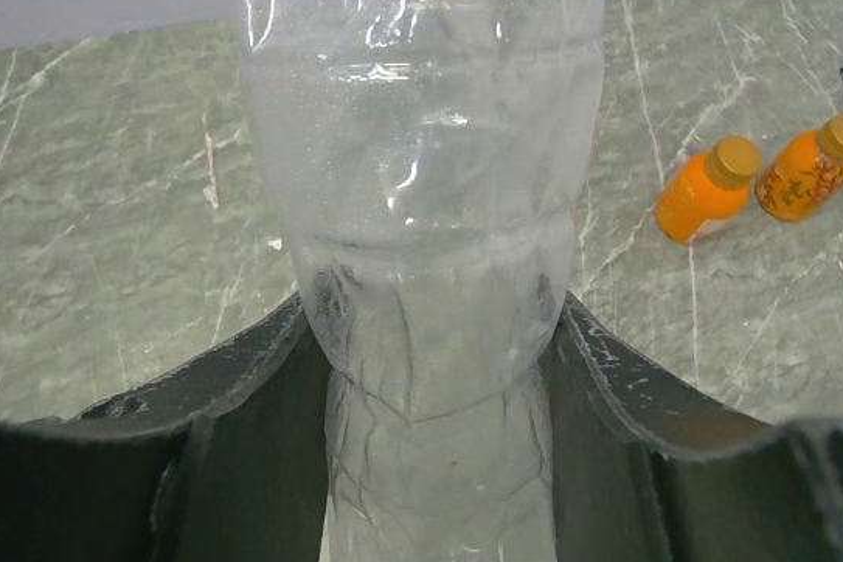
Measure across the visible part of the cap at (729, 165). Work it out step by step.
Actual size ≈ 4.5 cm
Edges: (714, 181), (752, 143)
Size in pixels = √((752 − 714)² + (181 − 143)²) = 54 px
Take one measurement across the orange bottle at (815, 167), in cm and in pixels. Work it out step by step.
Actual size ≈ 6.0 cm
Edges: (791, 142), (838, 190)
Size in pixels = √((838 − 791)² + (190 − 142)²) = 67 px
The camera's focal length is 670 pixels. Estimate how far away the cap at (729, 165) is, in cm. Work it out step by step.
Distance = focal length × actual size / size in pixels = 670 × 4.5 / 54 = 55.8 cm
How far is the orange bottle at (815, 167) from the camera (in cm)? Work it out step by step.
Distance = focal length × actual size / size in pixels = 670 × 6.0 / 67 = 60.0 cm
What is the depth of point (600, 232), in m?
0.640
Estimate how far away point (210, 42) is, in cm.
68.5
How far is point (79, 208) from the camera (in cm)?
58.7
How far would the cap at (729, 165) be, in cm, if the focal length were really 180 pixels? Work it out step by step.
Distance = focal length × actual size / size in pixels = 180 × 4.5 / 54 = 15.0 cm
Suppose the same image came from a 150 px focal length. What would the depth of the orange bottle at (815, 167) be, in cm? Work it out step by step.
Distance = focal length × actual size / size in pixels = 150 × 6.0 / 67 = 13.4 cm
